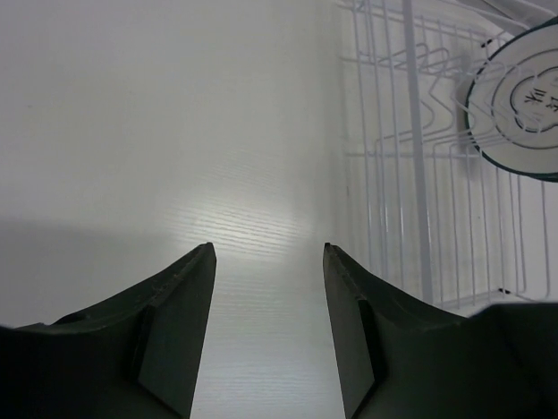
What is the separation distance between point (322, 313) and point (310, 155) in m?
0.17

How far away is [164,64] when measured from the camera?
314 mm

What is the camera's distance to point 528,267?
52.5cm

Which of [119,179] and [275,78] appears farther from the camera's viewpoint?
[275,78]

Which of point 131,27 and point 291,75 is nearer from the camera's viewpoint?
point 131,27

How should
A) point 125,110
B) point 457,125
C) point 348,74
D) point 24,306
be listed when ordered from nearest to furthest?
point 24,306 < point 125,110 < point 348,74 < point 457,125

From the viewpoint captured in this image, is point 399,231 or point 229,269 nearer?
point 229,269

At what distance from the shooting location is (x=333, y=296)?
0.387 feet

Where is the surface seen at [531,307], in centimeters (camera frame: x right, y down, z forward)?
(2.4, 0.9, 3.3)

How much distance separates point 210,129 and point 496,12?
0.49 metres

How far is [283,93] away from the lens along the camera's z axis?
0.36 m

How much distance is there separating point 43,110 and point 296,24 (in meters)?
0.26

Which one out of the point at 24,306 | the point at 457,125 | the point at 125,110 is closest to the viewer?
the point at 24,306

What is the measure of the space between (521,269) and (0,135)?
2.114ft

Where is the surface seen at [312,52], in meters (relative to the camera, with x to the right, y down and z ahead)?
(0.037, -0.172, 0.381)

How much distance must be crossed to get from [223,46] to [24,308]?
280mm

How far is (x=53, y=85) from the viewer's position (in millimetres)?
278

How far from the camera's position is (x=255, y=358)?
1.091 feet

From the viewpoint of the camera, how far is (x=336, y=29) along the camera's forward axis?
395 mm

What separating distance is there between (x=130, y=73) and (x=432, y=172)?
1.192 ft

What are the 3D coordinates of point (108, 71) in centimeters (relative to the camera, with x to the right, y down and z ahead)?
(-14.4, -11.7, 29.5)

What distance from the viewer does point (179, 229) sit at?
30.9 centimetres

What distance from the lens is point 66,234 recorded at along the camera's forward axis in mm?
275
